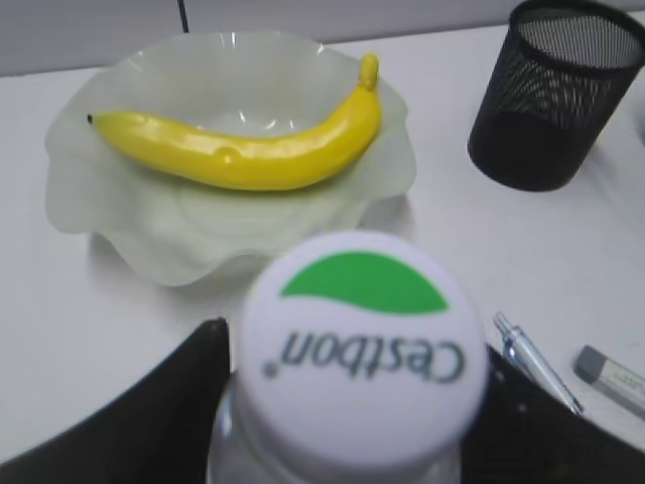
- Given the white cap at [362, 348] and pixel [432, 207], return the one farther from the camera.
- pixel [432, 207]
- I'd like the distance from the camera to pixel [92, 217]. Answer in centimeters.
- 27.1 cm
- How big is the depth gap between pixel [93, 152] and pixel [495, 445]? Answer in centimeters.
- 22.0 cm
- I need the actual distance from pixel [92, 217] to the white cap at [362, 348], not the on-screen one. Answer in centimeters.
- 24.4 cm
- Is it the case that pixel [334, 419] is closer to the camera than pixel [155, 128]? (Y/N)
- Y
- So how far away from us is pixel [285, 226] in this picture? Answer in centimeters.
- 31.3 cm
